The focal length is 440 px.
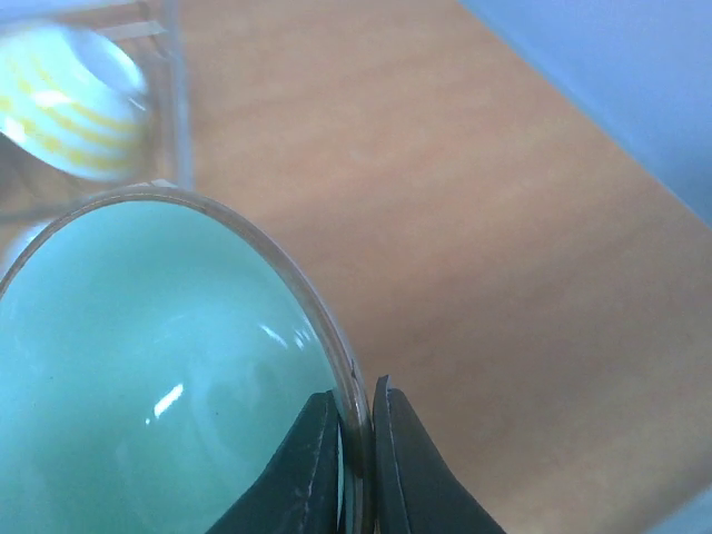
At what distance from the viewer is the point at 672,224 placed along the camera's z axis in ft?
1.141

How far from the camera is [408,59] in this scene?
0.462 meters

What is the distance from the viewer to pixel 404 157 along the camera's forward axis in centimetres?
39.0

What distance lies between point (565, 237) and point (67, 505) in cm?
34.4

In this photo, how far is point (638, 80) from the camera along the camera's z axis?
15.66 inches

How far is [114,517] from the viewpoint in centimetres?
12.9

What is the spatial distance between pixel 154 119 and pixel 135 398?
0.358 metres

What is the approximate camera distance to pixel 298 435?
2.79 inches

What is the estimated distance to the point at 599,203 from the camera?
0.360 metres

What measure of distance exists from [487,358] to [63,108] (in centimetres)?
32.3

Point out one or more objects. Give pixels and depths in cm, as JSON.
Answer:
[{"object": "pale green bowl", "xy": [157, 379], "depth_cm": 14.1}]

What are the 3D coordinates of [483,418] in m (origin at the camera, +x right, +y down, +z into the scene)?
(0.082, 0.098, 0.274)

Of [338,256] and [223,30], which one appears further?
[223,30]

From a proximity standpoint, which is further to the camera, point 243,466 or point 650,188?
point 650,188

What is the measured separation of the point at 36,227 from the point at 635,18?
0.543 meters

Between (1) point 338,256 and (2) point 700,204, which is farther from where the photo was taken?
(2) point 700,204

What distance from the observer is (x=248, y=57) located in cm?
47.0

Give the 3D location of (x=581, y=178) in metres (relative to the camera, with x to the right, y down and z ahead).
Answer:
(0.197, -0.073, 0.374)
